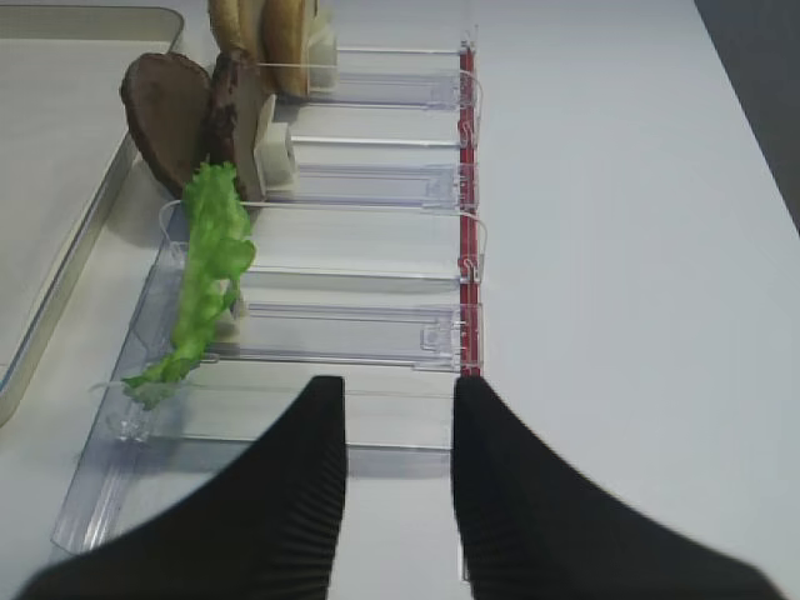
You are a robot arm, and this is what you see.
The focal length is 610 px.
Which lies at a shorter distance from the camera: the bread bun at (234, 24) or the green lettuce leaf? The green lettuce leaf.
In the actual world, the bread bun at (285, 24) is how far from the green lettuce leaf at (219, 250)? ~205 mm.
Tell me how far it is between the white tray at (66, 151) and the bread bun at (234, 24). ~148 mm.
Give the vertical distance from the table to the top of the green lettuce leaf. ~102 mm.
